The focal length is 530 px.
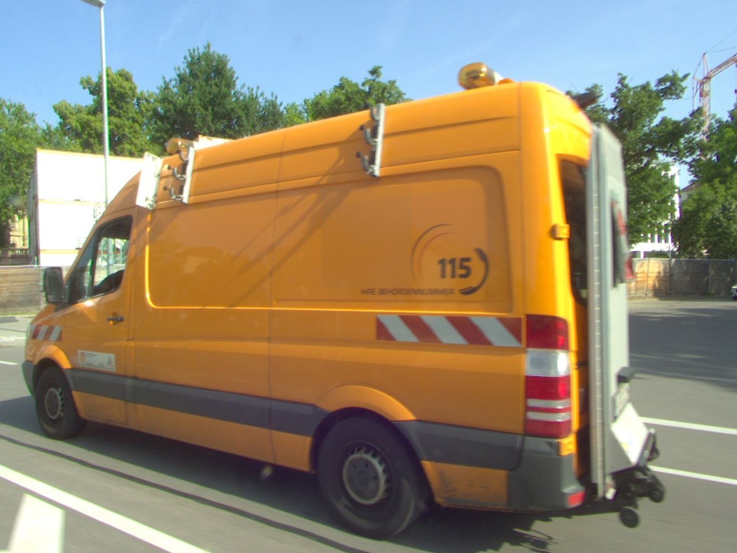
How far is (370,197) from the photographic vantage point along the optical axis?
10.6ft

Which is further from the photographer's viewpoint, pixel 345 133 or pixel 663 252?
pixel 345 133

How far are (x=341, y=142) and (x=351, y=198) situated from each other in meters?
0.38

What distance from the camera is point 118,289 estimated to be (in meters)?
5.23

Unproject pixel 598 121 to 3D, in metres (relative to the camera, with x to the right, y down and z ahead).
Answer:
(1.23, -0.80, 2.92)

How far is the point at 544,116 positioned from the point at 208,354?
268cm

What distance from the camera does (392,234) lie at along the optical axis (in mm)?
3198

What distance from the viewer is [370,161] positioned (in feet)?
10.7

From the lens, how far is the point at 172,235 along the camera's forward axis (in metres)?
4.19

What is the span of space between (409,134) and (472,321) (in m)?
1.13

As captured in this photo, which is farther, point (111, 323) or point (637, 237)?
point (111, 323)

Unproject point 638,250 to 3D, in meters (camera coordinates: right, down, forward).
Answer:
(1.26, -0.12, 2.56)

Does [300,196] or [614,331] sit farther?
[300,196]

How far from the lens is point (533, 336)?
2.54 m

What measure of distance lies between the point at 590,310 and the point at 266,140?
96.1 inches

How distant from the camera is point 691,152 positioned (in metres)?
29.8

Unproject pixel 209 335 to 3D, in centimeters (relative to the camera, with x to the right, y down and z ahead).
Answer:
(-117, 42, 385)

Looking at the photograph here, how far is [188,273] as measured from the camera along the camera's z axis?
4.05 meters

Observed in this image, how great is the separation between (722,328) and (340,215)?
17.9 meters

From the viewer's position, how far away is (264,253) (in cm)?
364

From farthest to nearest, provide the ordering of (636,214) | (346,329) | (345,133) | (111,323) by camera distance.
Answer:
(111,323)
(345,133)
(346,329)
(636,214)

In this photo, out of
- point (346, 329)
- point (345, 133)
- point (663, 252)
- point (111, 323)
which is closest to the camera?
point (663, 252)

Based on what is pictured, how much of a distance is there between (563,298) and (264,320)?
1.91 metres
